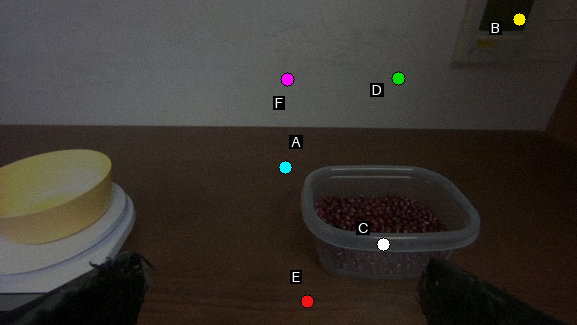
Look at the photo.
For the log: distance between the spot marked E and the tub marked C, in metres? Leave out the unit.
0.091
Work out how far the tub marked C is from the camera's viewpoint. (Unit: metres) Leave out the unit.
0.240
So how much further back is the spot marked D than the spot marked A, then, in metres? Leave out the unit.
0.099
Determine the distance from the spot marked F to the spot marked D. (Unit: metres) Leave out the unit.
0.220
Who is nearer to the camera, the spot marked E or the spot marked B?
spot marked E
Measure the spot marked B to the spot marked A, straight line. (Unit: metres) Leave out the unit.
0.491
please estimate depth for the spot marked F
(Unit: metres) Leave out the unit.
0.580
